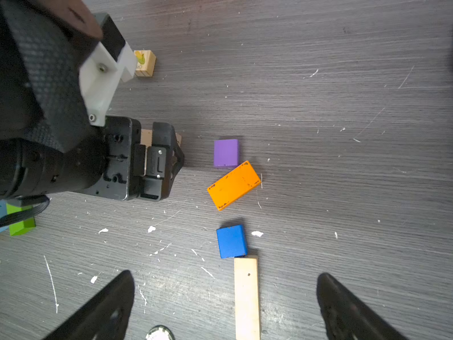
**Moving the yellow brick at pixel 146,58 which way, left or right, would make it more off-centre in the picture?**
left

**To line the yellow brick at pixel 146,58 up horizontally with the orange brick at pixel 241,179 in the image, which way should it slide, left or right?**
right

